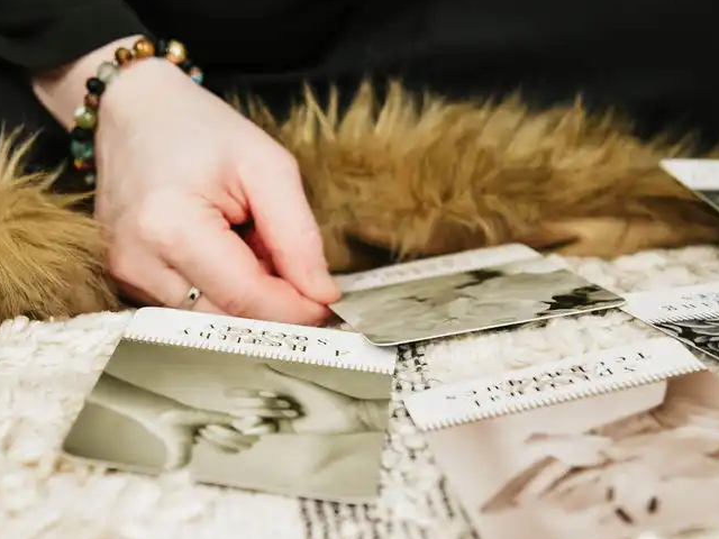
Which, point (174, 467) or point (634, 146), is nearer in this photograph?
point (174, 467)

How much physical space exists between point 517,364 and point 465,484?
0.10 m

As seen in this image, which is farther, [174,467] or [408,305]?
[408,305]

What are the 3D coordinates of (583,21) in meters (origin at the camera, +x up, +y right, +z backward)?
(0.20, 0.18, -0.68)

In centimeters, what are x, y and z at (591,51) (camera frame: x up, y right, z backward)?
(18, 19, -68)

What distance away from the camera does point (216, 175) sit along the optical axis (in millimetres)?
507

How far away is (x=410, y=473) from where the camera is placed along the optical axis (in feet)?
1.20

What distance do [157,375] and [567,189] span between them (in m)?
0.32

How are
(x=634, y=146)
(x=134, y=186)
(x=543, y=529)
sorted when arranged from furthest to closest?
(x=634, y=146) > (x=134, y=186) > (x=543, y=529)

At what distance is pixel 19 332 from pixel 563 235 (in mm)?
357

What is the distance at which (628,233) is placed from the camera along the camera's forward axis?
1.91 ft

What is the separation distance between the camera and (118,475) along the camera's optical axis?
1.17ft

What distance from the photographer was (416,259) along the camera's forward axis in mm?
573

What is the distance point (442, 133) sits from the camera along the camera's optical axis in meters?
0.59

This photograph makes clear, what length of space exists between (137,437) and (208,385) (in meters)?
0.05

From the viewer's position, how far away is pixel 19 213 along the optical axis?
497mm

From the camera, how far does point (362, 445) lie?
1.25 ft

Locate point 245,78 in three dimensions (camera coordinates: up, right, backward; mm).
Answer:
(160, -95, -686)

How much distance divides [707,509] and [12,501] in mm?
284

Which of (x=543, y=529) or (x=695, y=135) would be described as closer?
(x=543, y=529)

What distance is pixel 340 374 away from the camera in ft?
1.40

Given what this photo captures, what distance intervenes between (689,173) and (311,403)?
1.20 ft

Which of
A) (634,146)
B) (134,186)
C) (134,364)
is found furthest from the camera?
(634,146)
